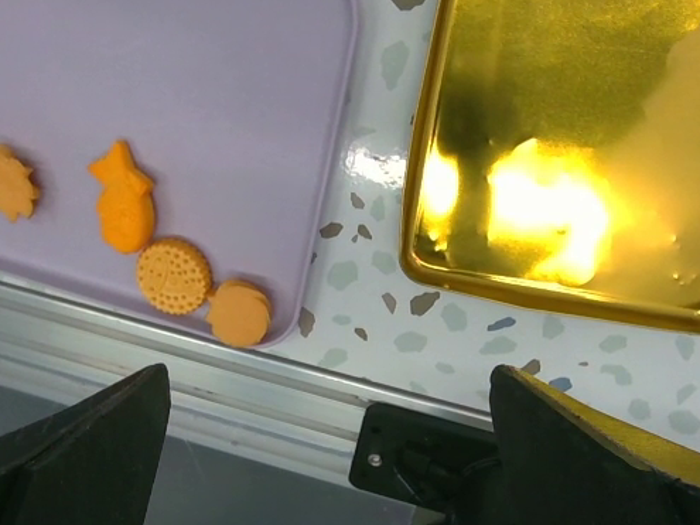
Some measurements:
For a robot that picked up the gold tray near (577, 133), which way would it carry it to reach the lavender tray near (153, 47), left or right in the frame? -> left
In the image, does the lavender tray near (153, 47) appear up or down from the gold tray near (577, 133)? -> up
